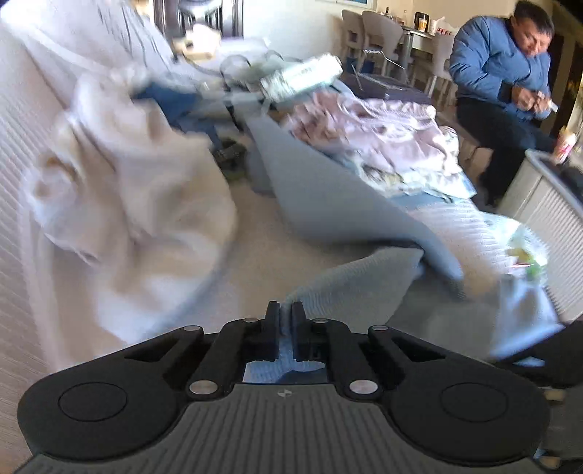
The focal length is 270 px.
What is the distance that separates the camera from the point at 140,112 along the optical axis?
8.58 inches

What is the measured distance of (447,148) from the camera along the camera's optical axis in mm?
337

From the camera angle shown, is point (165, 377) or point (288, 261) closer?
point (165, 377)

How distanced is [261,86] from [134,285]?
41.8 centimetres

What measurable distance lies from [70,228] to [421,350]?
0.229 metres

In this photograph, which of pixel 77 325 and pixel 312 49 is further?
pixel 312 49

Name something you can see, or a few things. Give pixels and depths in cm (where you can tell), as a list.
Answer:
- white cabinet (547, 204)
- beige ribbed sofa seat (255, 263): 27.9 cm
- crumpled white garment (128, 204): 19.6 cm
- blue jacket (499, 66)
- light blue garment (328, 204)

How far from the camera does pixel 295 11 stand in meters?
2.297

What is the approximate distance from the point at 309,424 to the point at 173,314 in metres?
0.186

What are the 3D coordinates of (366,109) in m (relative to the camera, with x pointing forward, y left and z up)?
(0.328, -0.114, 0.185)

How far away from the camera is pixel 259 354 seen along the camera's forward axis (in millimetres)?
95

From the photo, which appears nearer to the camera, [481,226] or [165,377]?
[165,377]

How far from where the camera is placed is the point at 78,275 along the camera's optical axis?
0.166 meters

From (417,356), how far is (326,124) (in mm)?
312

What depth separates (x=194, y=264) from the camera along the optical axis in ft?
0.762

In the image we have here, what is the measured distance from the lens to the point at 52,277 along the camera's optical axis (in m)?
0.147

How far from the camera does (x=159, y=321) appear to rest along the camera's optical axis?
19.7 centimetres

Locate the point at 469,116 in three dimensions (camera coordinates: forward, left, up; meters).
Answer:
(0.884, -0.810, 0.561)
